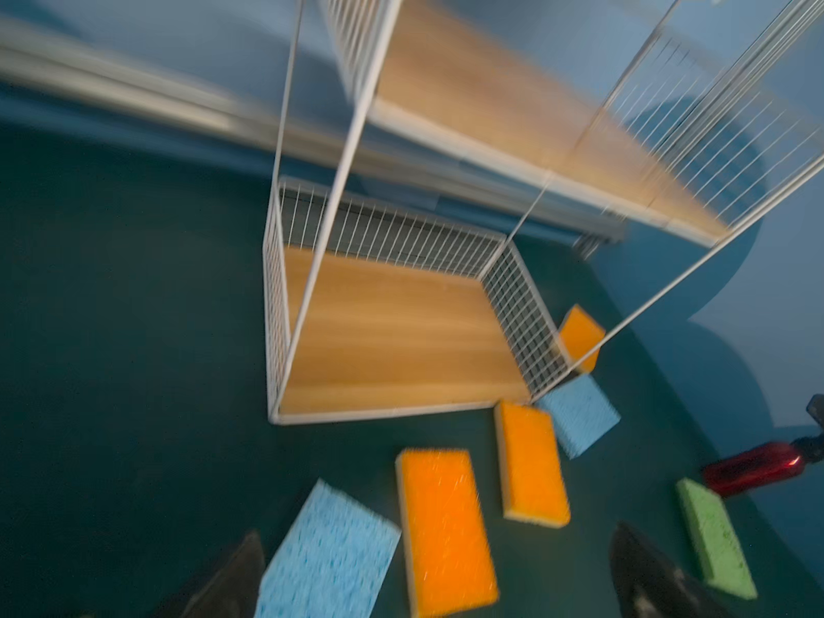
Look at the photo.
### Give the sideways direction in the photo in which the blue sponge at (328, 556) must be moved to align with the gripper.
right

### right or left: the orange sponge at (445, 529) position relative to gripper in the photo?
right

